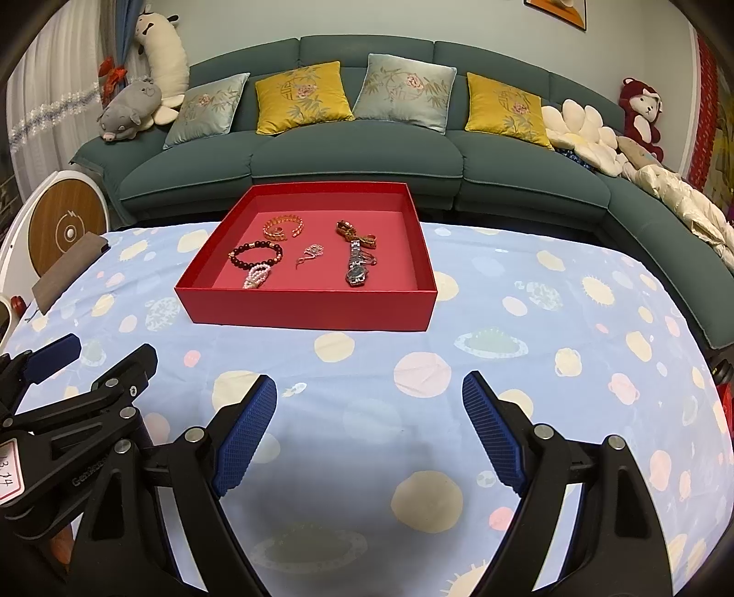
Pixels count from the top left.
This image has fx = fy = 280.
how far between pixel column 256, row 210 and pixel column 156, row 210
In cm, please. Tell me briefly. Answer: Roughly 89.7 cm.
Find the distance between pixel column 222, row 425 and pixel column 455, row 385. In cm, please. Tell me briefly. Answer: ~18.9 cm
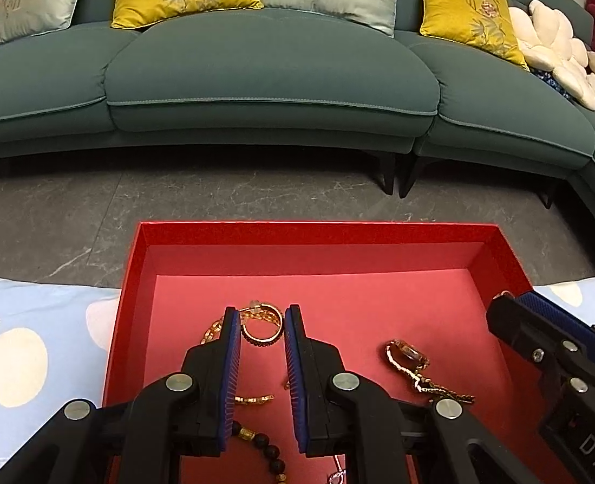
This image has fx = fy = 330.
how far between pixel column 1, row 245 and pixel column 250, row 437
In cm, please. Tell me briefly. Answer: Roughly 87.8 cm.
Find the distance between pixel column 266, row 283 and pixel column 427, row 263. In cm, please. Tell me briefly. Answer: ~11.6 cm
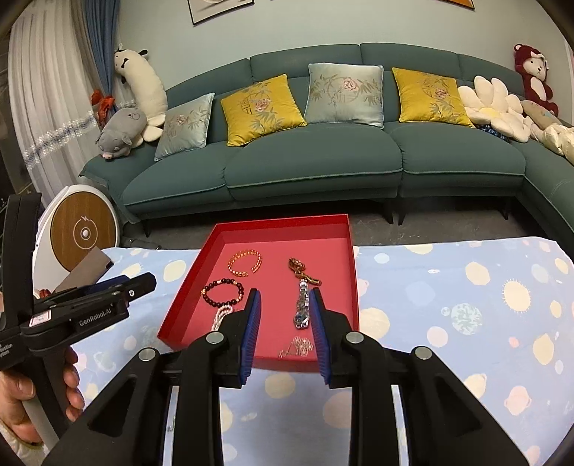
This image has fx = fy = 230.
how far between pixel column 248, row 138 and pixel column 146, row 108
In cm, please. Tell me briefly. Answer: Roughly 103.2 cm.
Find the distance between pixel column 190, row 240 and pixel column 141, row 195. In cm, please. Tell me briefly. Answer: ~37.1 cm
